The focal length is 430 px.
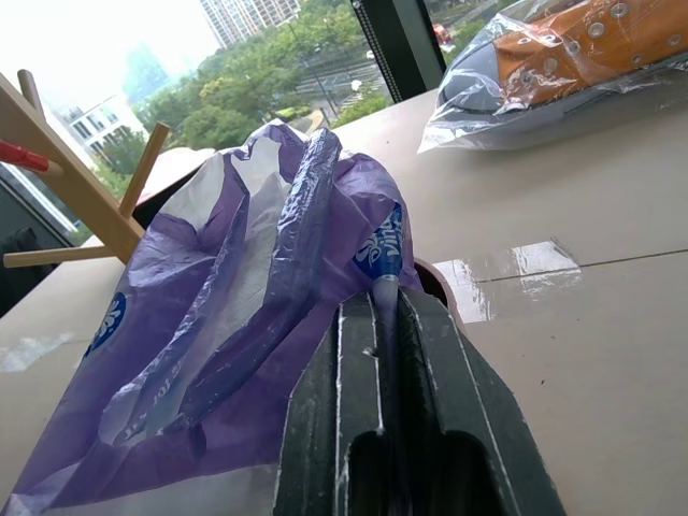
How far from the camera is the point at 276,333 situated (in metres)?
0.096

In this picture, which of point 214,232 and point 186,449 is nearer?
point 186,449

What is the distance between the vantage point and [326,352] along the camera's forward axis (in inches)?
2.86

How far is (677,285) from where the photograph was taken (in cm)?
18.4

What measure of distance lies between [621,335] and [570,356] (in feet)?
0.074

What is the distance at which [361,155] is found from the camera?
0.149m

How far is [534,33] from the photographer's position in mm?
311

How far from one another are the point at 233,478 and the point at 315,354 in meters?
0.047

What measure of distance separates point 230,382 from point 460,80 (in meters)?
0.347

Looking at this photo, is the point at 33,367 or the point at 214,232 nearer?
the point at 214,232

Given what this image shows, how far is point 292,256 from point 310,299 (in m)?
0.011

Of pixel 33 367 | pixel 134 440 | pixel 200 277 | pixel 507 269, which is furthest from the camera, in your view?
pixel 33 367

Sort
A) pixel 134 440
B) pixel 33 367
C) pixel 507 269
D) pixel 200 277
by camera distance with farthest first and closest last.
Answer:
1. pixel 33 367
2. pixel 507 269
3. pixel 200 277
4. pixel 134 440

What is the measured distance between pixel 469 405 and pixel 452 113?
340mm

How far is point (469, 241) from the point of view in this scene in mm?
275

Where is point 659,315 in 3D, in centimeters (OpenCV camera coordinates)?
(13.7, 2.5, 17.9)

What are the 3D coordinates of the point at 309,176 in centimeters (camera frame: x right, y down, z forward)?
(-0.8, -2.3, 12.3)

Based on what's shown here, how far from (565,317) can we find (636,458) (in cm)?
7.0

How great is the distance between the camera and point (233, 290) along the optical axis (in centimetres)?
11.5

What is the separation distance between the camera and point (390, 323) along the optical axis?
8.7 cm

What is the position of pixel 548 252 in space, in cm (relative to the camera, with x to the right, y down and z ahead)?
(11.8, -0.3, 23.7)

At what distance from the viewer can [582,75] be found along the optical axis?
29.7cm
